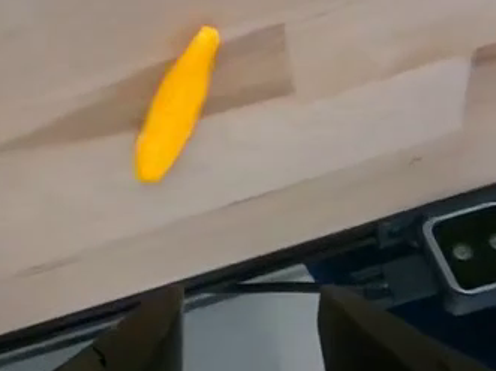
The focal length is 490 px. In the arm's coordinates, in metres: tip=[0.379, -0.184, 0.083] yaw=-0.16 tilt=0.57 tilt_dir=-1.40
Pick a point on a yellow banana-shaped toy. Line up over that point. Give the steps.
Yellow banana-shaped toy: at (180, 93)
Going straight down, the gripper lands at: (192, 82)
Error right in the image ≈ -0.004 m
Error up in the image ≈ -0.004 m
Image right, in the arm's axes = (cos(yaw), sin(yaw)) = (cos(-0.16), sin(-0.16)) = (0.987, -0.159)
Image up, in the arm's axes = (-sin(yaw), cos(yaw)) = (0.159, 0.987)
Move = error right · image right + error up · image up = -0.004 · (0.987, -0.159) + (-0.004) · (0.159, 0.987) = (-0.005, -0.003) m
Goal = tip + move = (0.379, -0.184) + (-0.005, -0.003) = (0.374, -0.187) m
Distance to move = √((-0.005)² + (-0.003)²) = 0.006 m
Lined up already (within 0.02 m)? 0.006 < 0.02, so yes
